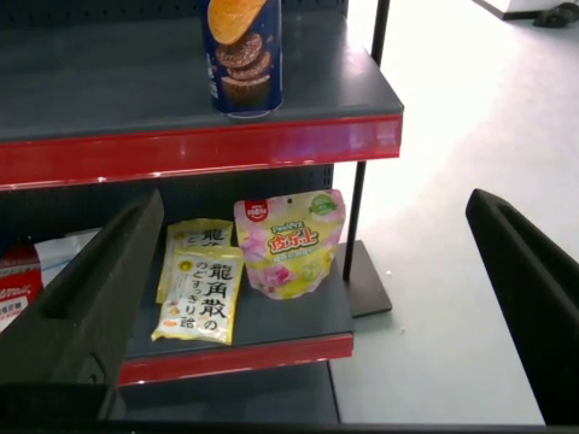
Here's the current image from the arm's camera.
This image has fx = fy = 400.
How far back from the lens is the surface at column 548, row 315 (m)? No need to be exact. 0.09 m.
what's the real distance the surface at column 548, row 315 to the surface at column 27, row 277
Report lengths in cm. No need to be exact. About 80 cm apart.
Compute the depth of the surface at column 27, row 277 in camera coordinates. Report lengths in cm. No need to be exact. Close to 69 cm.
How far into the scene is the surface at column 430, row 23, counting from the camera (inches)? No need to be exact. Maybe 110 in.
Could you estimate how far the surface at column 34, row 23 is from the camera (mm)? The depth is 541 mm.
